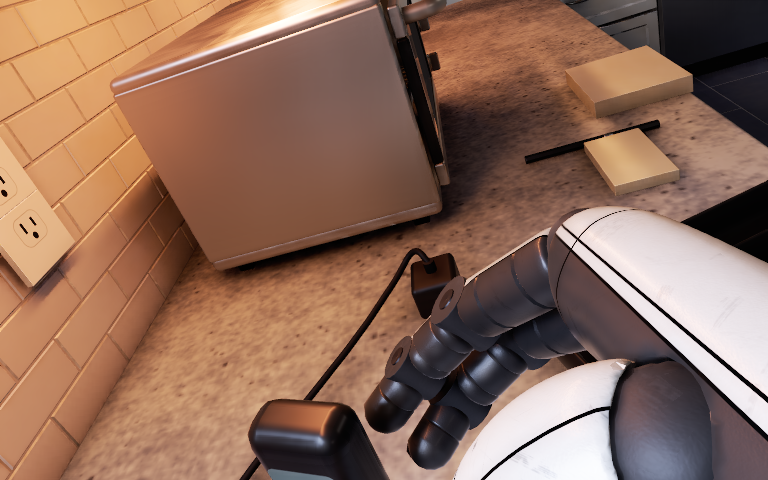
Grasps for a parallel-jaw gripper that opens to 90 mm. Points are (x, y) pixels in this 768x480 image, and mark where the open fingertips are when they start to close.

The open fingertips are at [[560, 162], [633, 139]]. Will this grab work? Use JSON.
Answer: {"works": false, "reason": "finger_hits_object"}

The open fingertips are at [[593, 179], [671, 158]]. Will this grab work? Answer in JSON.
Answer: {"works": true}

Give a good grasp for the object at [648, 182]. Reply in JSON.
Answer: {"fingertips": [[587, 173], [669, 152]]}

